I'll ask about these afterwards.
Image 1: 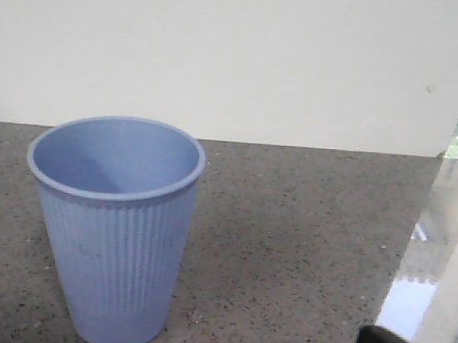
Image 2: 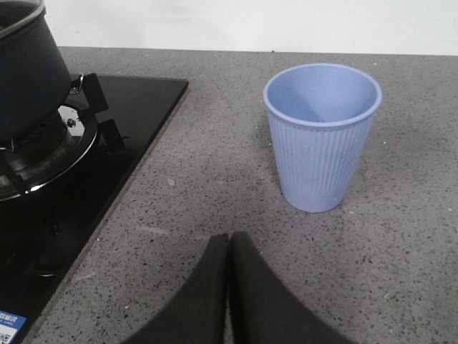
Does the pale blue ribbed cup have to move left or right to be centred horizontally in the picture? Left
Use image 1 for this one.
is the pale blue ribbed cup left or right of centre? Left
